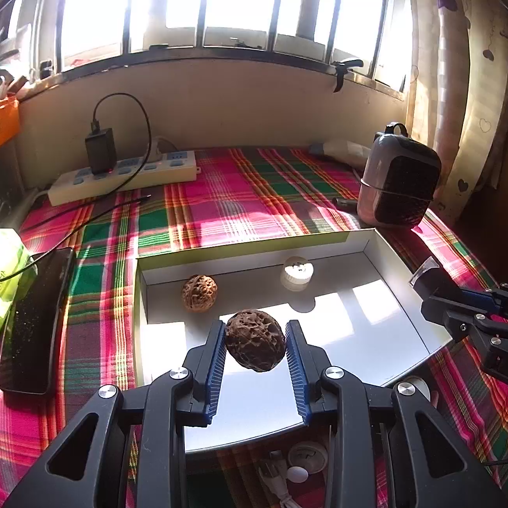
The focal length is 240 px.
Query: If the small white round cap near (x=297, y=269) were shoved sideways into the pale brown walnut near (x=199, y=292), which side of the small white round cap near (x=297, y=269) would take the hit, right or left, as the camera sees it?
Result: Left.
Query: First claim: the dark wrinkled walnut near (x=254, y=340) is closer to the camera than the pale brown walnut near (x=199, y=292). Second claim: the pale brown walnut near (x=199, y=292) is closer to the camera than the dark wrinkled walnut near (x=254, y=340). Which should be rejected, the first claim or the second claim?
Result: The second claim.
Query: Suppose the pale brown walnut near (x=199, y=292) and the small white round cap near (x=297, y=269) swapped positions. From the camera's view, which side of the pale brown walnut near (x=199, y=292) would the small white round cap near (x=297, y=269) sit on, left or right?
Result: Left.
